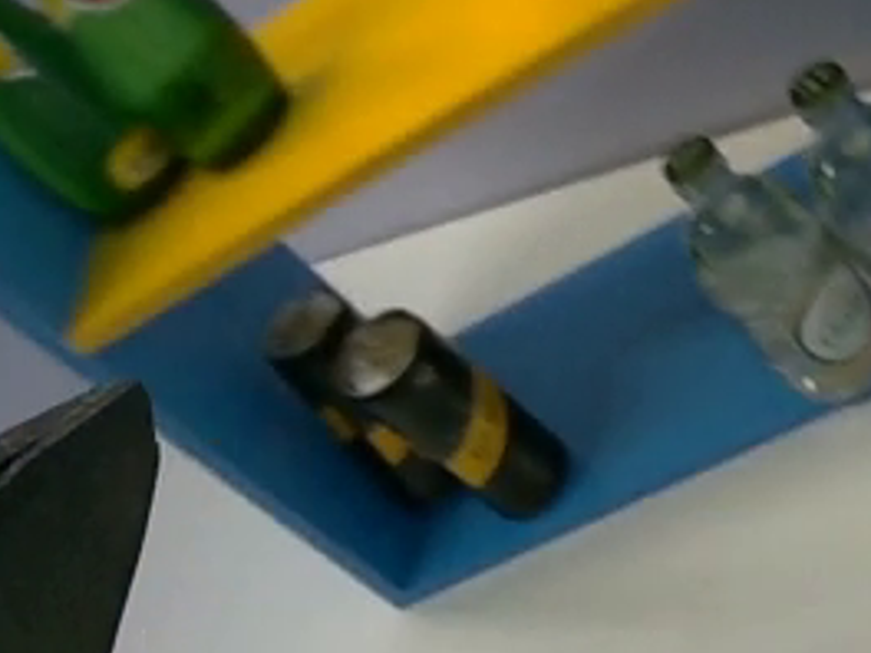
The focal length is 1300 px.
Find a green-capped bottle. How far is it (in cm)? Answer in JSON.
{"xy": [14, 64], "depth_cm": 60.5}
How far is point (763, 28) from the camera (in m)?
0.819
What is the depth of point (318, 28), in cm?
68.4
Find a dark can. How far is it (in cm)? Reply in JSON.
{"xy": [400, 374], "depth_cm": 66.1}
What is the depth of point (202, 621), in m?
0.881
